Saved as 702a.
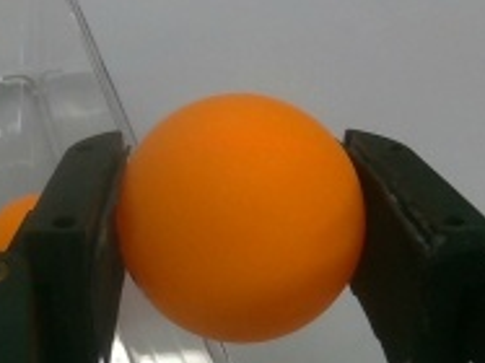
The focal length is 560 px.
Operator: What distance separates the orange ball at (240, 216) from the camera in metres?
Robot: approx. 0.069 metres
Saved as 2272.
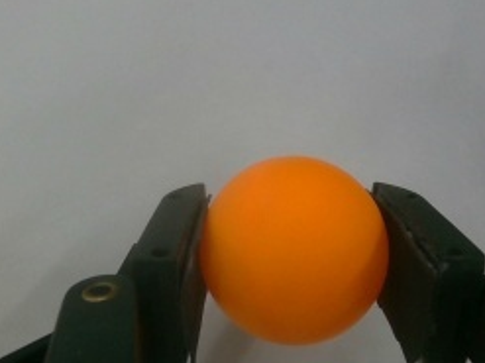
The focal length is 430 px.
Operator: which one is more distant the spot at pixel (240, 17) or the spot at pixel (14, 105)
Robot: the spot at pixel (240, 17)
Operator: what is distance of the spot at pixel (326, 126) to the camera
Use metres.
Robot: approx. 0.184 metres
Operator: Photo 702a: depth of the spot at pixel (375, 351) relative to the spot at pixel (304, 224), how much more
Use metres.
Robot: approx. 0.151 metres
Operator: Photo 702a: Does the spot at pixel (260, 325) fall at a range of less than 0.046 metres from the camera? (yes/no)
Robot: no
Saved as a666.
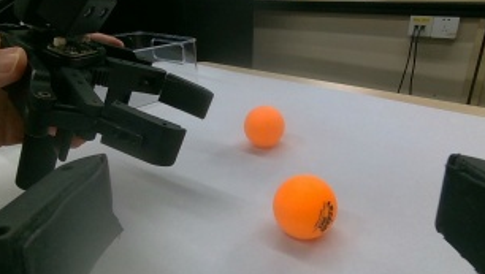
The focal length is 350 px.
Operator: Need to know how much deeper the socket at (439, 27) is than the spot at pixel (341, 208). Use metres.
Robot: approx. 1.070 metres
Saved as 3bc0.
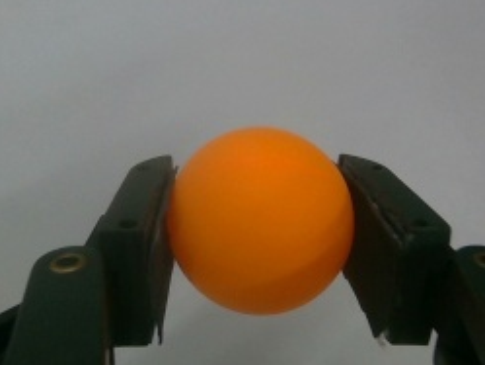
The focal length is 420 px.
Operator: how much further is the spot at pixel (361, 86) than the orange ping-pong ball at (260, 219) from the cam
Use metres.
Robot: approx. 0.178 metres
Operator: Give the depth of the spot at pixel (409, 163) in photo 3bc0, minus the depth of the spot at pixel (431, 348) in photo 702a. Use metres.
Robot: 0.155 metres
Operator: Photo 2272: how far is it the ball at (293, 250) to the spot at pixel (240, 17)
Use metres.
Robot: approx. 0.181 metres
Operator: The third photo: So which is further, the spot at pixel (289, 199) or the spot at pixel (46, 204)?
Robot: the spot at pixel (289, 199)
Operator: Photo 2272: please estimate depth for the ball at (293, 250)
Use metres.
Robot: approx. 0.068 metres
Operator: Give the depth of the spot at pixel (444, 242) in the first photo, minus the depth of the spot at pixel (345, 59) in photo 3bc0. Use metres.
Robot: -0.193 metres
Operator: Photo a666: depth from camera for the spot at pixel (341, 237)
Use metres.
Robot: approx. 0.222 metres
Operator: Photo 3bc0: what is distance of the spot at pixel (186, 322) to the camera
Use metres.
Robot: approx. 0.162 metres
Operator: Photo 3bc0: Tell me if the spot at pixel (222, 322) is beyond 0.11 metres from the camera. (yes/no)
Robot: yes
